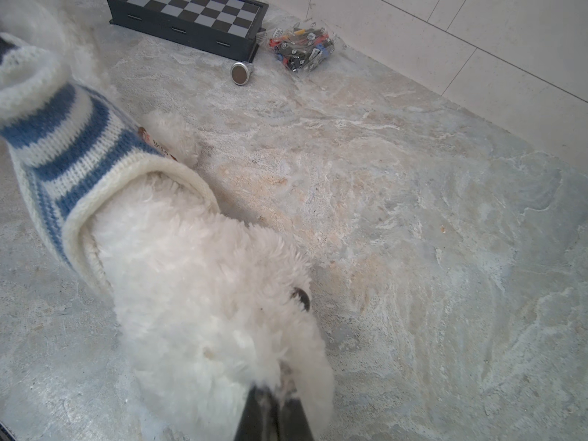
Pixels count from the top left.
Give the depth of point [387, 365] relative to the camera.
About 10 inches

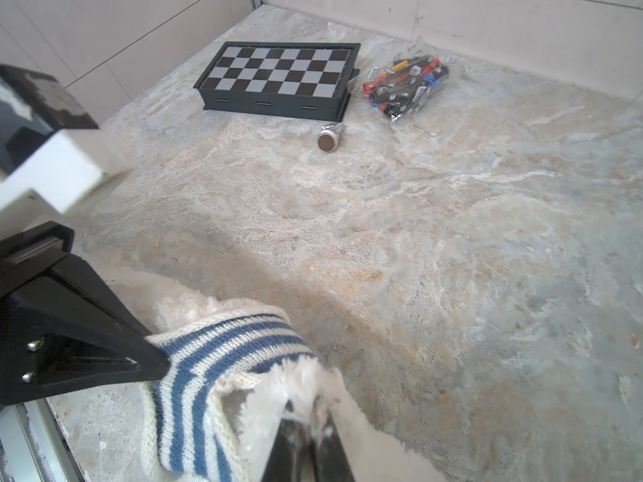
Give the depth of point [349, 134] relative to the camera.
About 16 inches

